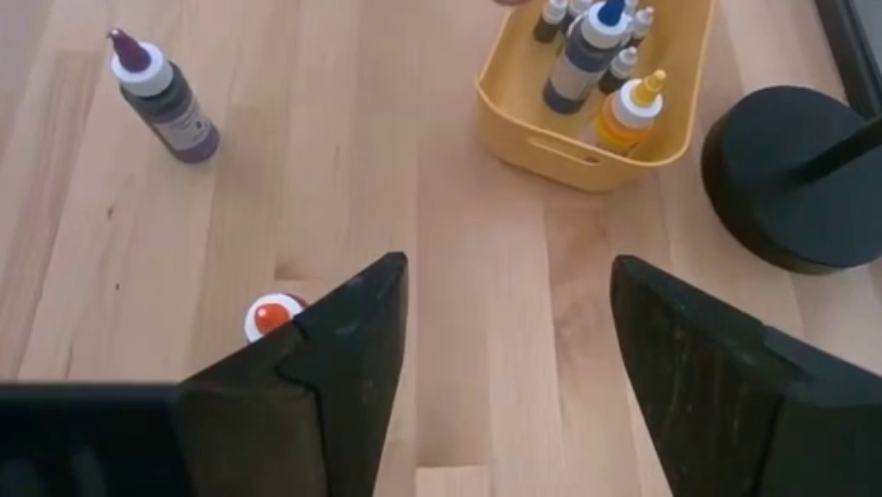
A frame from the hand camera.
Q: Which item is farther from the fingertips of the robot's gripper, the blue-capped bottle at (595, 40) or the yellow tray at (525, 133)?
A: the blue-capped bottle
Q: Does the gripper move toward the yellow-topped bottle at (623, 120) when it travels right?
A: yes
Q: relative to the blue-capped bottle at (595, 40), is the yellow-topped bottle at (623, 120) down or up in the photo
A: down
